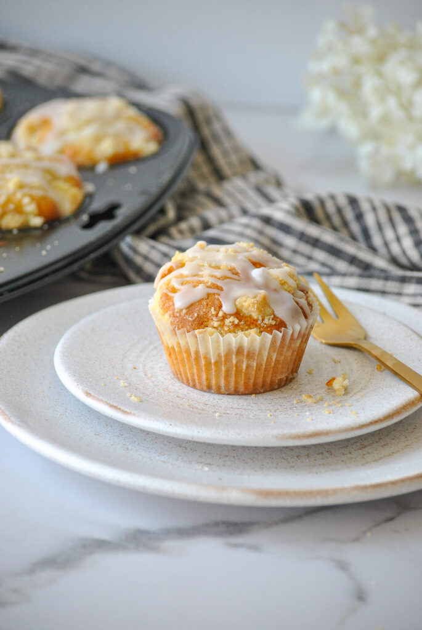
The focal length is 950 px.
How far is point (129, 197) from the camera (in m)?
0.601
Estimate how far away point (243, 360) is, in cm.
40.3
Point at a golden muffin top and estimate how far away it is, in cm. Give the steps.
Position in the image: (231, 291)
Edge pixels: (155, 283), (312, 298)
Span in the image = sqrt((312 - 155)^2 + (298 - 283)^2) = 158 px
Physical span: about 6.8 cm
Depth = focal length * physical span / span in the image = 950 * 6.8 / 158 = 40.9 cm
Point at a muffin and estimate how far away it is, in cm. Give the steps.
Position in the image: (232, 318)
Edge pixels: (156, 279), (302, 353)
Span in the image = sqrt((302 - 156)^2 + (353 - 279)^2) = 164 px
Physical span: about 7.0 cm
Depth = focal length * physical span / span in the image = 950 * 7.0 / 164 = 40.5 cm
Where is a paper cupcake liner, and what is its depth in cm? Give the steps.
Position in the image: (233, 358)
Edge pixels: (166, 355), (300, 359)
Span in the image = sqrt((300 - 166)^2 + (359 - 355)^2) = 134 px
Physical span: about 5.8 cm
Depth = focal length * physical span / span in the image = 950 * 5.8 / 134 = 41.1 cm
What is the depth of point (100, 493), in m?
0.360
